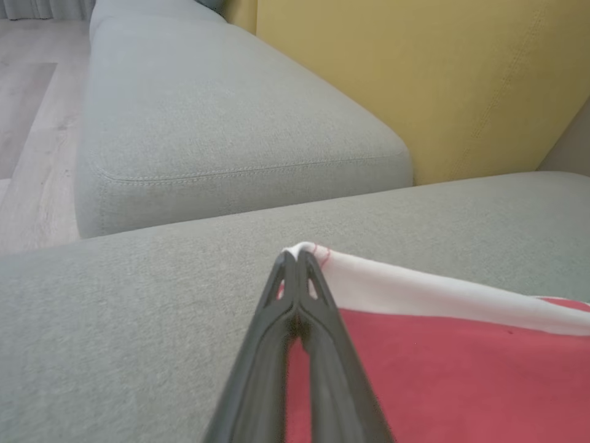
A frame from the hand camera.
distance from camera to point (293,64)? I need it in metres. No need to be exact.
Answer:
Roughly 0.84 m.
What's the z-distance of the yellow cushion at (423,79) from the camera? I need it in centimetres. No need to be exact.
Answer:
58 cm, roughly.
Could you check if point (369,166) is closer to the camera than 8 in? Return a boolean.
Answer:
false
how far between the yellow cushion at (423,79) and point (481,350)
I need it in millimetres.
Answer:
That's roughly 546 mm.
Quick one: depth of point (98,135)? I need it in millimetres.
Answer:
Roughly 421 mm.
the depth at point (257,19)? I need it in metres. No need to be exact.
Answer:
The depth is 1.22 m.
